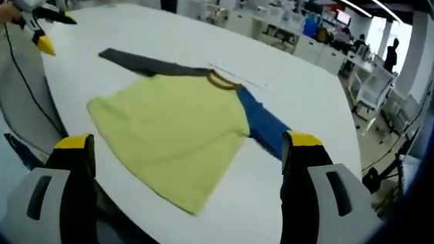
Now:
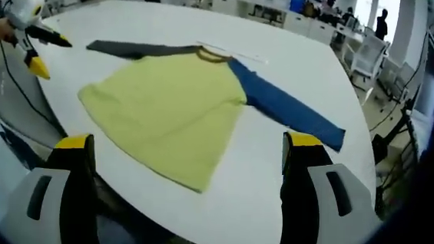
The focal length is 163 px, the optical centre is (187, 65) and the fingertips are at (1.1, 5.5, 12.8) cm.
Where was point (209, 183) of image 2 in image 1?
[203, 208]
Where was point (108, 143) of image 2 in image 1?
[113, 159]
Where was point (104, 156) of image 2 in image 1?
[107, 172]
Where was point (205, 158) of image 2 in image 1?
[202, 184]
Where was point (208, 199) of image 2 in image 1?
[202, 221]
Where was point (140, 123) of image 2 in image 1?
[145, 144]
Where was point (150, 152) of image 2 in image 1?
[152, 172]
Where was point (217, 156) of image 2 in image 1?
[213, 184]
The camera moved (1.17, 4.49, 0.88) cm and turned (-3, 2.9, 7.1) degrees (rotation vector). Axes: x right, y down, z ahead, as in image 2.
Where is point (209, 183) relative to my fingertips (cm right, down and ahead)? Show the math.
In image 1: (203, 208)
Lens distortion: too large to triangulate
Depth: about 20.6 cm
Right of the camera: about 3.4 cm
Down from the camera: about 18.7 cm
Offset = (right, down, depth) - fingertips = (3.4, 18.7, 20.6) - (1.1, 5.5, 12.8) = (2.3, 13.2, 7.8) cm
Is that point where the fingertips would close? no
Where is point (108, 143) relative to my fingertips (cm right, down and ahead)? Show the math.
In image 1: (113, 159)
Lens distortion: too large to triangulate
Depth: about 25.6 cm
Right of the camera: about -15.0 cm
Down from the camera: about 14.9 cm
Offset = (right, down, depth) - fingertips = (-15.0, 14.9, 25.6) - (1.1, 5.5, 12.8) = (-16.1, 9.4, 12.8) cm
Is that point where the fingertips would close? no
